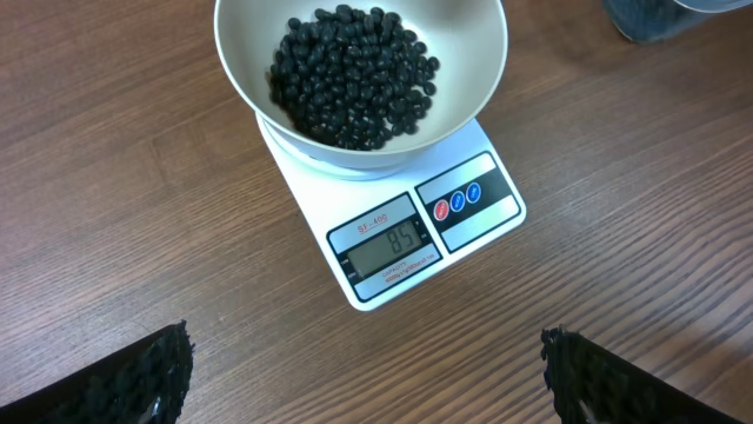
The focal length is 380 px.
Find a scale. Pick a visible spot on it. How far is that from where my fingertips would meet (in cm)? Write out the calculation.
Where the fingertips would meet: at (374, 348), depth ≈ 9.5 cm
Scale: at (401, 218), depth ≈ 27.6 cm
Ahead = object depth - fingertip depth = 27.6 - 9.5 = 18.1 cm
Right of the fingertips ≈ 1.8 cm
Down from the fingertips ≈ -3.0 cm
Distance = √(ahead² + right² + down²) = √(18.1² + 1.8² + (-3.0)²) = 18.4 cm
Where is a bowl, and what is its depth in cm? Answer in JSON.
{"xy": [459, 25], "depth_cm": 26.3}
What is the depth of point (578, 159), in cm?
32.6
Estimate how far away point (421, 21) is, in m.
0.286
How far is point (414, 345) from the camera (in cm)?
27.5
